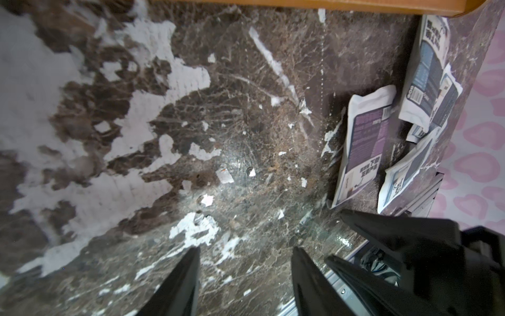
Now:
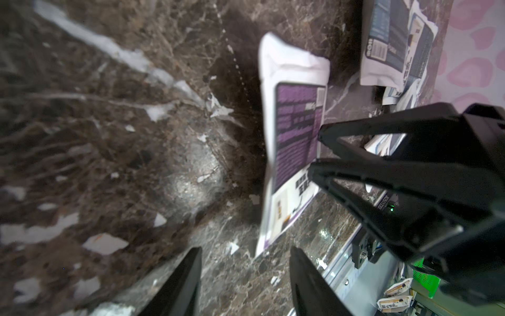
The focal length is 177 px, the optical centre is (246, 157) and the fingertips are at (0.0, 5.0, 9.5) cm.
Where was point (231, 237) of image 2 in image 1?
[282, 205]
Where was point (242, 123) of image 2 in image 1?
[313, 123]
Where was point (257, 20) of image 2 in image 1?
[341, 57]
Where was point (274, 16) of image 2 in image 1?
[351, 56]
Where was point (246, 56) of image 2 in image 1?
[329, 79]
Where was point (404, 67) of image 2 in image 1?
[431, 113]
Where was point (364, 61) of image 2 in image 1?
[405, 101]
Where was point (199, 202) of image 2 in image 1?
[274, 169]
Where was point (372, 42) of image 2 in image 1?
[413, 88]
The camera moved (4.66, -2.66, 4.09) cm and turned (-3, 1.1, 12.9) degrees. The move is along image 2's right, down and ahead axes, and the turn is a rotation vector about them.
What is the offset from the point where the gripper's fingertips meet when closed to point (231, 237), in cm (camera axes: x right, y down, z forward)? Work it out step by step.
Same point in image 1: (282, 205)
Lens distortion: small
With the camera's turn undone = (282, 205) rotated by (3, -1.1, -12.9) degrees = (287, 186)
Disparity in x = 287 - 231 = 56 px
Pixels from centre = 287 - 246 = 41 px
Depth = (focal length * move right - pixels from centre * move ahead) / disparity = (177 * 4.66 - 41 * 4.09) / 56 = (824.82 - 167.69) / 56 = 657.13 / 56 = 11.7 cm
Right of the camera ~ -1.0 cm
Down from the camera ~ 4.9 cm
Offset = (right, down, depth) - fingertips = (-1.0, 4.9, 11.7) - (0.0, 5.0, 9.5) = (-1.0, -0.1, 2.2) cm
Would the fingertips close on that exact spot? no
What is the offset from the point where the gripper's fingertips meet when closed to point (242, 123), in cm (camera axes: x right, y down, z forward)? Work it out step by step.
Same point in image 1: (313, 123)
Lens distortion: small
With the camera's turn undone = (313, 123) rotated by (3, -1.1, -12.9) degrees = (300, 100)
Disparity in x = 300 - 242 = 58 px
Pixels from centre = 300 - 246 = 54 px
Depth = (focal length * move right - pixels from centre * move ahead) / disparity = (177 * 4.66 - 54 * 4.09) / 58 = (824.82 - 220.86) / 58 = 603.96 / 58 = 10.4 cm
Right of the camera = (x - centre x) * depth / focal length = (242 - 246) * 10.4 / 177 = -0.2 cm
Down from the camera = (y - centre y) * depth / focal length = (123 - 157) * 10.4 / 177 = -2.0 cm
Offset = (right, down, depth) - fingertips = (-0.2, -2.0, 10.4) - (0.0, 5.0, 9.5) = (-0.2, -7.0, 0.9) cm
Would the fingertips close on that exact spot? no
